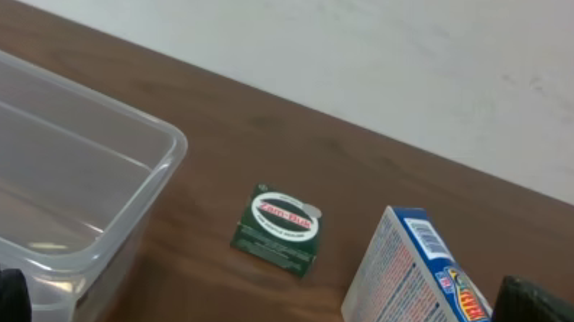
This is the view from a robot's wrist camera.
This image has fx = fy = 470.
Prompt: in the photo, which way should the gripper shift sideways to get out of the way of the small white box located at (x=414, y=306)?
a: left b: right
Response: a: left

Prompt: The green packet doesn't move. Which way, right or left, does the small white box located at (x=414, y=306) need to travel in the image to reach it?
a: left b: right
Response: a: left

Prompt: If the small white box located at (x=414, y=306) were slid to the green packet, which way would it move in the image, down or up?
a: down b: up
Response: b: up

